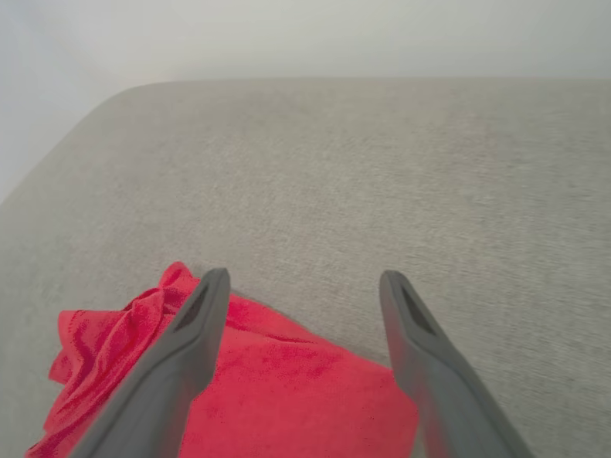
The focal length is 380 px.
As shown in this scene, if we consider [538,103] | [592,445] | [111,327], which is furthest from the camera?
[538,103]

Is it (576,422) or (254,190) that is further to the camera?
(254,190)

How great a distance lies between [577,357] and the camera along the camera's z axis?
0.195 m

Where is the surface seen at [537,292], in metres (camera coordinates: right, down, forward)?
(0.130, 0.036, 0.217)

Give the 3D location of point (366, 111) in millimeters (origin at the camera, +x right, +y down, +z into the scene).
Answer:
(59, -113, 369)

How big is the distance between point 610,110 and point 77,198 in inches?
21.29

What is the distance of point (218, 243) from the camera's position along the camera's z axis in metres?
0.322

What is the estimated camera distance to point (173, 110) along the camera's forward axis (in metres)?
0.526

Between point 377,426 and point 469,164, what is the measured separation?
19.6 centimetres

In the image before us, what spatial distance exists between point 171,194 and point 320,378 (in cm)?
26.5

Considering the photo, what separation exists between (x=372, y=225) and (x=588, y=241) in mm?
129

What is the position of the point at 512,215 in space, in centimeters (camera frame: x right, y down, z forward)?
(13.3, -0.8, 24.9)

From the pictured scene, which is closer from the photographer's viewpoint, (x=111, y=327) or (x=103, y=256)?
(x=111, y=327)

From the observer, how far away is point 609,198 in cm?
23.7

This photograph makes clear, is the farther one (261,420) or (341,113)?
(341,113)

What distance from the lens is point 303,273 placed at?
10.84 inches

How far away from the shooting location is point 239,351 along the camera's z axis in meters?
0.211

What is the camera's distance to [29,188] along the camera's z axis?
552 millimetres

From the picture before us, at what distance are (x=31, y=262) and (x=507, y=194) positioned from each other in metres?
0.472

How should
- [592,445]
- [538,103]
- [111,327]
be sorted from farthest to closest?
[538,103], [111,327], [592,445]

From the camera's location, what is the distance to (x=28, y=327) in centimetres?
35.9

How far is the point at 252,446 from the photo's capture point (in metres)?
0.184

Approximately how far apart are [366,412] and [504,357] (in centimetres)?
8.1
